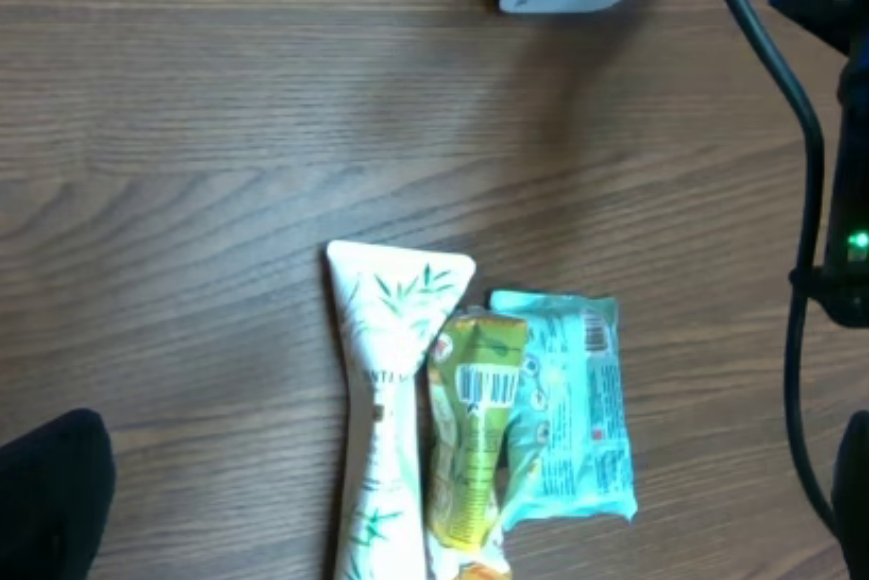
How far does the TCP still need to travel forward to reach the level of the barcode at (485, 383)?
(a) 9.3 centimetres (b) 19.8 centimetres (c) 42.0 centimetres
b
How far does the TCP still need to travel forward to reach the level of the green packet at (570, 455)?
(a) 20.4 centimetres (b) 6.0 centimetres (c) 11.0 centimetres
a
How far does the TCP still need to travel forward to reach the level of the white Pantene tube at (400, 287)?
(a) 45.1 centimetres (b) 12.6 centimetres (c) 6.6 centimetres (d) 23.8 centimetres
d
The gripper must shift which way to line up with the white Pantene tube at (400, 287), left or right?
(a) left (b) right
a
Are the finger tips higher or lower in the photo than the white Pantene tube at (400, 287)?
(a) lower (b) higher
a
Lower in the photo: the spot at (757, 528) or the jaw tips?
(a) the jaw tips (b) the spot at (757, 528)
b
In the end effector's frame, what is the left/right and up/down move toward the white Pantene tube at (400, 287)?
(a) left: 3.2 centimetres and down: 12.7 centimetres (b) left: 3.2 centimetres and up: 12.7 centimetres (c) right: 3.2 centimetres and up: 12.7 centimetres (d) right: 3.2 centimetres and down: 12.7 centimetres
a
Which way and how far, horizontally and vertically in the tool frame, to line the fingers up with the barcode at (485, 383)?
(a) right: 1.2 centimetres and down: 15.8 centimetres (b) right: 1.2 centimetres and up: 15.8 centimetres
a
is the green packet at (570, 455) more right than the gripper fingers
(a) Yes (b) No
a
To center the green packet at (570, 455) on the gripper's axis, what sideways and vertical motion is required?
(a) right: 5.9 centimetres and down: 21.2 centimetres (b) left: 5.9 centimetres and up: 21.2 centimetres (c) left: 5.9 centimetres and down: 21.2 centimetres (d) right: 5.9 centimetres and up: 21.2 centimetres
a
